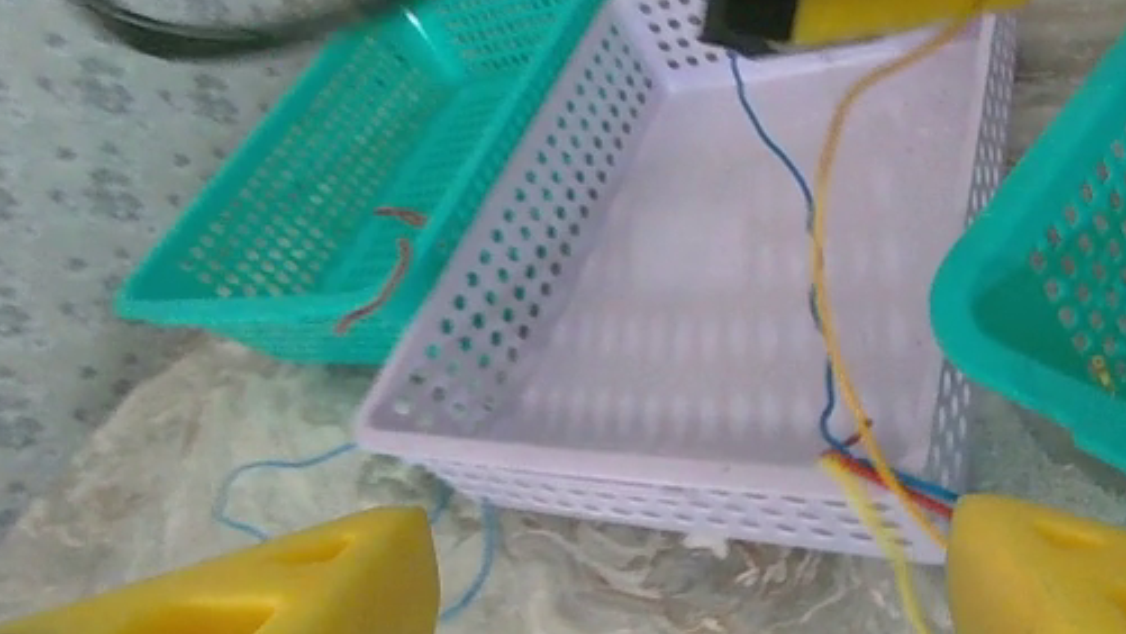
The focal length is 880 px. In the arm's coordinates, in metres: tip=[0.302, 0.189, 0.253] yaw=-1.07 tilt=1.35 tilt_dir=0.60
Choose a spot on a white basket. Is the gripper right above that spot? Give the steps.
White basket: at (497, 347)
Going straight down, the gripper lands: below the image
Gap right in the image ~ -0.195 m
Gap up in the image ~ 0.261 m
Image right, in the arm's axes = (cos(yaw), sin(yaw)) = (cos(-1.07), sin(-1.07)) = (0.480, -0.877)
Image up, in the arm's axes = (-sin(yaw), cos(yaw)) = (0.877, 0.480)
Move = gap right * image right + gap up * image up = -0.195 * (0.480, -0.877) + 0.261 * (0.877, 0.480) = (0.135, 0.296) m
New position = tip + move = (0.302, 0.189) + (0.135, 0.296) = (0.437, 0.485) m
Distance to move = sqrt(0.135**2 + 0.296**2) = 0.325 m
Lined up (within 0.02 m)? 0.325 >= 0.02, so no
